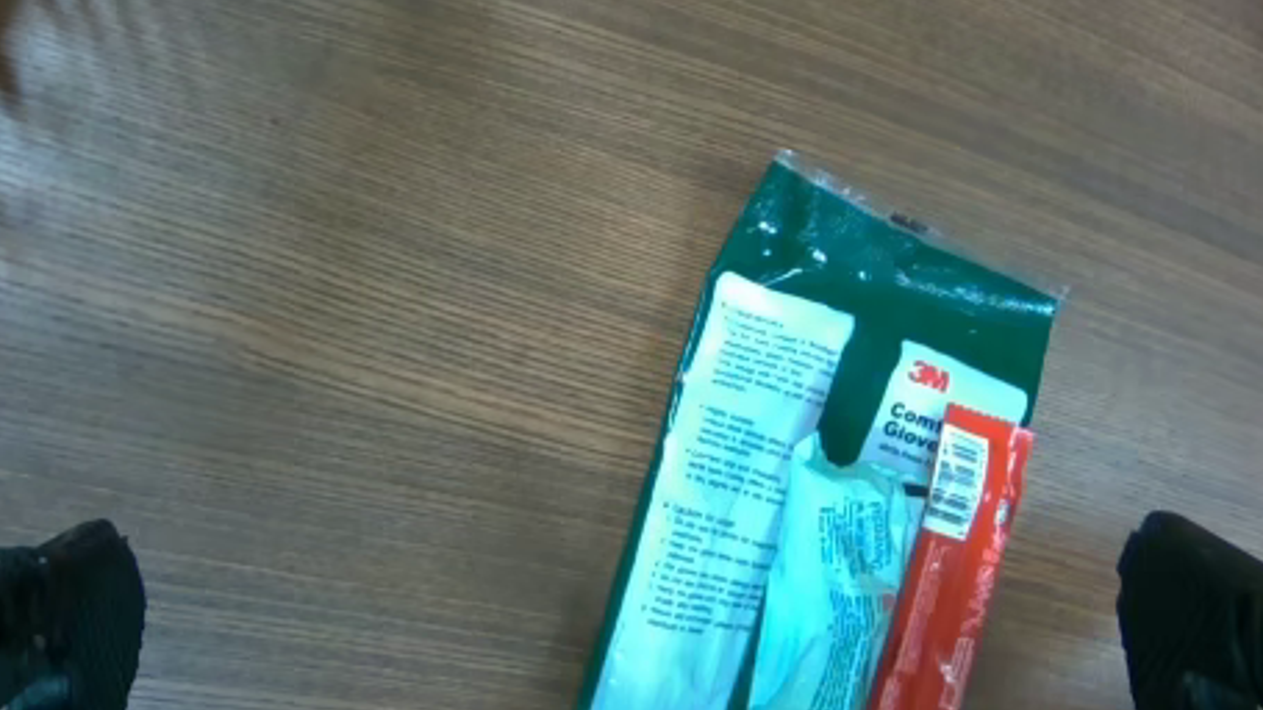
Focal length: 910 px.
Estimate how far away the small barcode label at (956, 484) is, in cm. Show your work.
True size: about 3.1 cm
Edge pixels: (947, 534), (967, 434)
Apparent size = sqrt((967 - 947)^2 + (534 - 434)^2) = 102 px
Distance from the camera = focal length * true size / apparent size = 910 * 3.1 / 102 = 27.7 cm
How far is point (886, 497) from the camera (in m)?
0.276
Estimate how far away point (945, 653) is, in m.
0.274
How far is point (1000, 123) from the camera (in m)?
0.351
